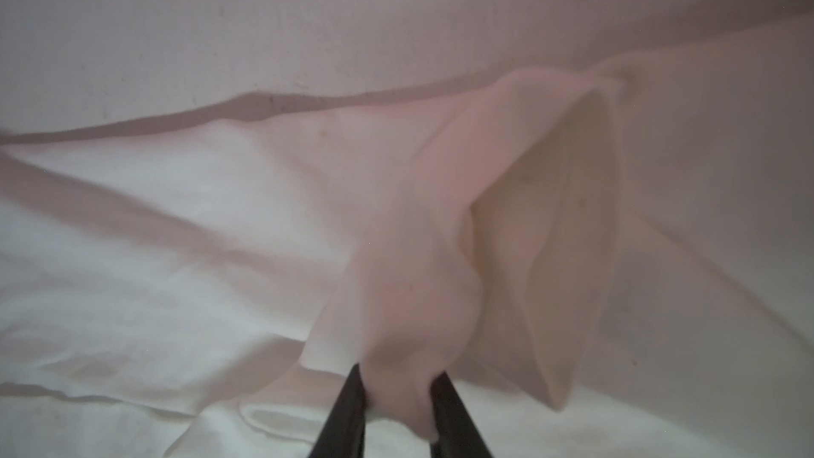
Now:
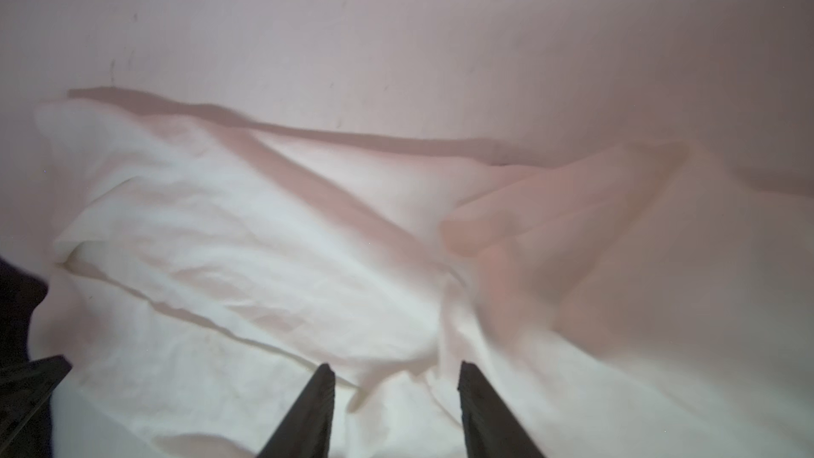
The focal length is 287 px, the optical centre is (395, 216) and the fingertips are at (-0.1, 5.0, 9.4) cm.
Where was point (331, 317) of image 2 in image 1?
[155, 346]
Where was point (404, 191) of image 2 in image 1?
[177, 176]
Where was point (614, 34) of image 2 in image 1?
out of view
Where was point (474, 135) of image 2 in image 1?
[244, 90]
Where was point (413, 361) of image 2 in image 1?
[246, 370]
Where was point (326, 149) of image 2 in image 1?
[82, 148]
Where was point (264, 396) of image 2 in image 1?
[116, 455]
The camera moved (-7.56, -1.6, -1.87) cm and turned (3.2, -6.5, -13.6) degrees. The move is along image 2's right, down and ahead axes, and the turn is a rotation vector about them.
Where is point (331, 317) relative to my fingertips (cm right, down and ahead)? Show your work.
In image 1: (155, 346)
Lens distortion: small
Without the rotation = (155, 346) rotated by (-3.2, 6.5, 13.6) degrees = (178, 300)
Shift in x = 178 − 331 = -153 px
Pixels from centre = 178 − 395 = -217 px
Depth = (focal length × move right − pixels from centre × move ahead) / shift = (287 × (-7.56) − (-217) × (-1.87)) / (-153) = (-2169.72 − 405.79) / (-153) = -2575.51 / (-153) = 16.8 cm
Right of the camera ≈ -3.8 cm
Down from the camera ≈ 5.6 cm
From the fingertips = (right, down, depth) − fingertips = (-3.8, 5.6, 16.8) − (-0.1, 5.0, 9.4) = (-3.7, 0.6, 7.4) cm
Between the fingers? no
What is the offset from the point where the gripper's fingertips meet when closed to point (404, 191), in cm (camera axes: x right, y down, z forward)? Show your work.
In image 1: (177, 176)
Lens distortion: small
Without the rotation = (177, 176) rotated by (-3.2, 6.5, 13.6) degrees = (238, 152)
Shift in x = 238 − 404 = -166 px
Pixels from centre = 238 − 395 = -157 px
Depth = (focal length × move right − pixels from centre × move ahead) / shift = (287 × (-7.56) − (-157) × (-1.87)) / (-166) = (-2169.72 − 293.59) / (-166) = -2463.31 / (-166) = 14.8 cm
Right of the camera = (x − centre x) × depth / focal length = (404 − 395) × 14.8 / 287 = 0.5 cm
Down from the camera = (y − centre y) × depth / focal length = (191 − 216) × 14.8 / 287 = -1.3 cm
From the fingertips = (right, down, depth) − fingertips = (0.5, -1.3, 14.8) − (-0.1, 5.0, 9.4) = (0.6, -6.3, 5.4) cm
Between the fingers? no
